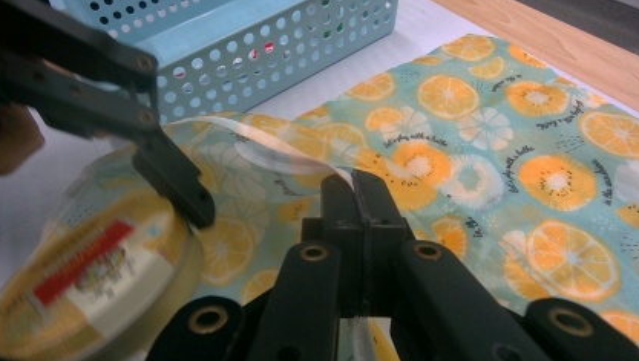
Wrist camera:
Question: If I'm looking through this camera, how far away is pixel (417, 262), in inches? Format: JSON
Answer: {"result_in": 2.7}

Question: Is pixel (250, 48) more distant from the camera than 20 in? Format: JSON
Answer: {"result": false}

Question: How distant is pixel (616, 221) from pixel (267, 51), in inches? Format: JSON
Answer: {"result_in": 10.9}

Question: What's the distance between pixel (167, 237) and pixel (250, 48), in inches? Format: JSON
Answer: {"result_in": 7.5}

